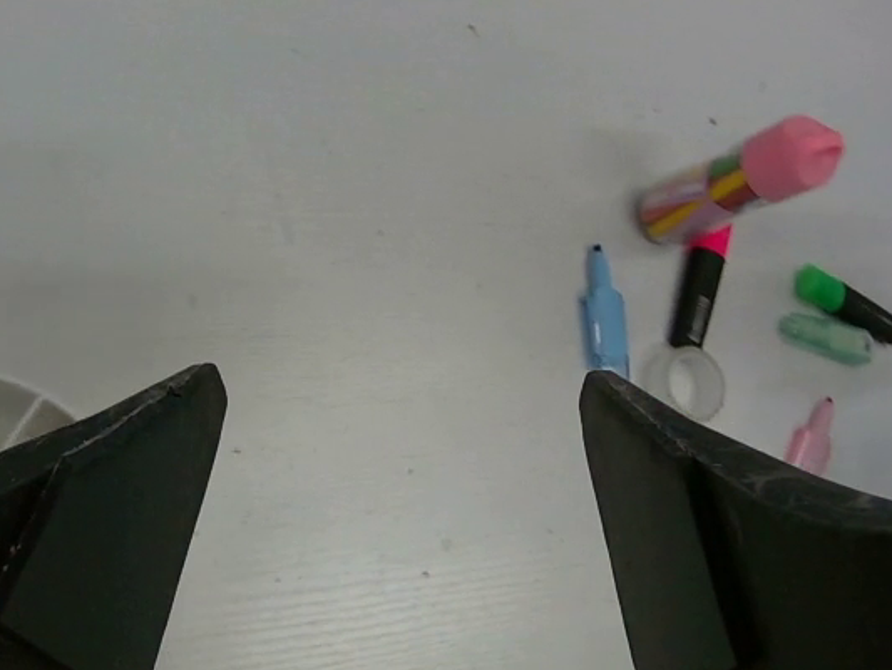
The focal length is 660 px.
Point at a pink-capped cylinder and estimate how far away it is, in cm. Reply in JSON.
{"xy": [790, 159], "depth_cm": 34.8}
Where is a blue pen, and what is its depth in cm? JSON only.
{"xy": [604, 304], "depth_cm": 42.0}
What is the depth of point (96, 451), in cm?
9.5
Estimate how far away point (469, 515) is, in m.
0.373
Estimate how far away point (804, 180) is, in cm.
35.1
